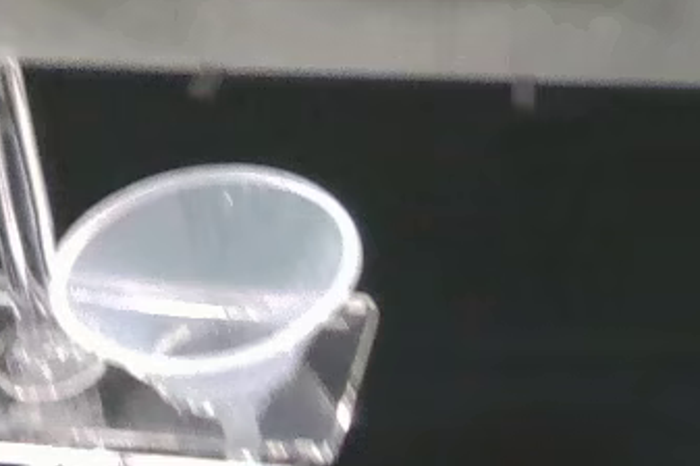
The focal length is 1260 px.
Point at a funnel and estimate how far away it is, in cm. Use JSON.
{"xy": [202, 275], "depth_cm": 41.0}
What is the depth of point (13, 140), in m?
0.399
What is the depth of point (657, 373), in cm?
69.9
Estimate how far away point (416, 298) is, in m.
0.755
